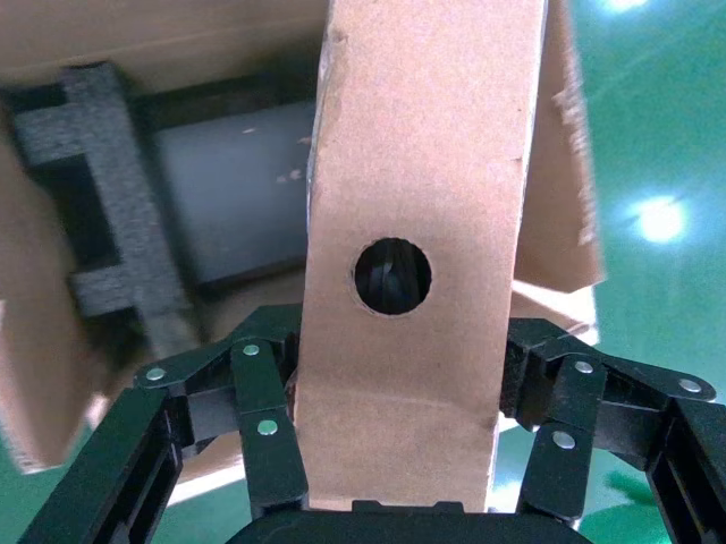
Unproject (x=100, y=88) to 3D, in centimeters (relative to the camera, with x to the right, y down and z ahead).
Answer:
(-21.3, -14.9, 39.6)

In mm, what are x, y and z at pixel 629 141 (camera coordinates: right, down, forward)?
(347, -171, 650)

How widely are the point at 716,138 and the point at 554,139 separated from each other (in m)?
0.49

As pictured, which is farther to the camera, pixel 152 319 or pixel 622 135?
pixel 622 135

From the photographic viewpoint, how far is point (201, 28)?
0.38m

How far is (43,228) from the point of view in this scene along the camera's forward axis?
40.0cm

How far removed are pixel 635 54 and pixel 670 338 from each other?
401 mm

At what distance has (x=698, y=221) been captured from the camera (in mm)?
698

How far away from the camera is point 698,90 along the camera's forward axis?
0.66 m

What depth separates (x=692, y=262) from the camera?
71.1 centimetres

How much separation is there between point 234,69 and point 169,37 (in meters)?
0.12

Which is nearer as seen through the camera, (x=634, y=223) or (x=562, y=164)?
(x=562, y=164)

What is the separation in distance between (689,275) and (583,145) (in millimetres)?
513

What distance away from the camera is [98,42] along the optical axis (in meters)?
0.36

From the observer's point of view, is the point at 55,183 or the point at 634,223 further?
the point at 634,223

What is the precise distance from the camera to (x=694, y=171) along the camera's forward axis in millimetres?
680

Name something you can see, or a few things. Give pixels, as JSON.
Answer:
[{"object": "cardboard box", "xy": [420, 149]}]

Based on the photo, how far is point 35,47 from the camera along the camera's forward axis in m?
0.34
